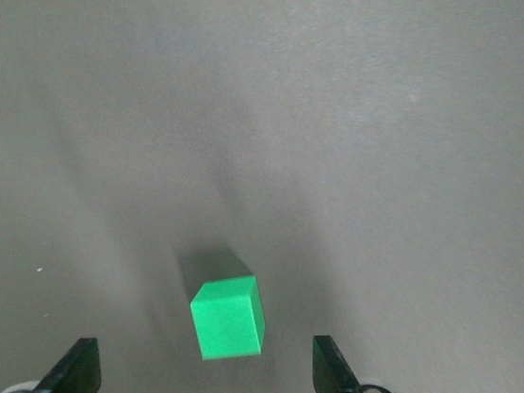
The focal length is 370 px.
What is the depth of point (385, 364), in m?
0.229
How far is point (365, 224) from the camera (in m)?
0.217
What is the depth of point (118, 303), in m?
0.251
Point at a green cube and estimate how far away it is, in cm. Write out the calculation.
Position in the image: (225, 307)
Opposite edges: (222, 280), (233, 356)
Apparent size = √((233 − 222)² + (356 − 280)²) = 77 px
Physical size ≈ 4.6 cm
Distance = focal length × physical size / apparent size = 370 × 4.6 / 77 = 22.1 cm
